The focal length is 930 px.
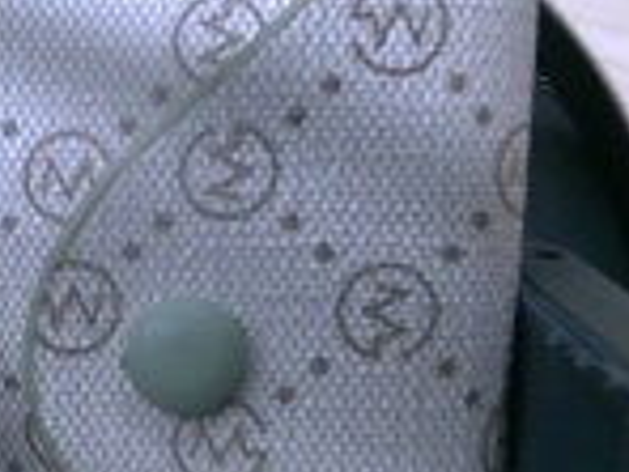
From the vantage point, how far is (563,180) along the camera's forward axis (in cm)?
14.7

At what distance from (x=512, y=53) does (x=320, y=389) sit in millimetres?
32

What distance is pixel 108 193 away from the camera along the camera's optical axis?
0.08 metres

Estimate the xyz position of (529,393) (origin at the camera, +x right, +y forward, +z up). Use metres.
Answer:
(0.018, 0.087, -0.014)

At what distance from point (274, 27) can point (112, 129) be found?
1.6cm

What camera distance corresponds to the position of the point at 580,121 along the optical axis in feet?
0.46

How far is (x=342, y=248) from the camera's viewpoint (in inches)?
3.12

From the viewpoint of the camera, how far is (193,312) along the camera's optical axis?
0.08 meters

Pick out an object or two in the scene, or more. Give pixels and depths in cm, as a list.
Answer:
- grey patterned pouch (231, 214): 7.8 cm

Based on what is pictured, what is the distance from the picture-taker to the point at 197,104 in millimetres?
76

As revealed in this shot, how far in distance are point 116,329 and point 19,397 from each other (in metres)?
0.01

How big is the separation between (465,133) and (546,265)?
24 mm

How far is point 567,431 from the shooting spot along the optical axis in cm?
8.2

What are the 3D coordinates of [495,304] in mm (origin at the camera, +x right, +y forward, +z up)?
(15, 84, -6)

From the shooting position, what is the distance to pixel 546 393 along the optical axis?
3.34 inches
